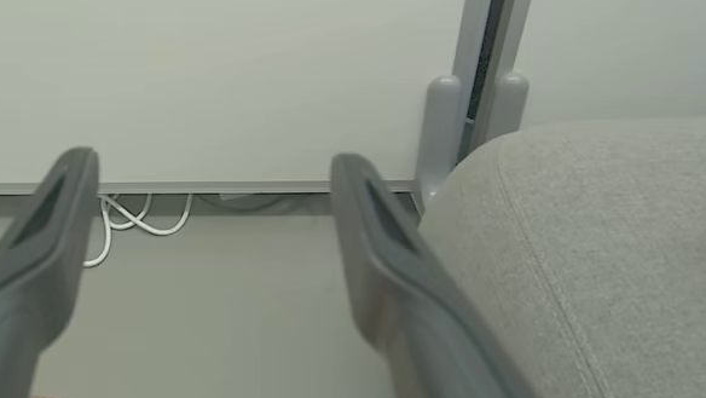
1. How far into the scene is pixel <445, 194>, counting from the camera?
50.7cm
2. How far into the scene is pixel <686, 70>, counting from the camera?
80.1cm
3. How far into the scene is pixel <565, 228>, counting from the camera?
39.2cm
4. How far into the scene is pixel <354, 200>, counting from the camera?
9.6cm
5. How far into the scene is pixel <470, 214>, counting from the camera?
44.5cm
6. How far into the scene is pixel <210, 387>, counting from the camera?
66.4cm
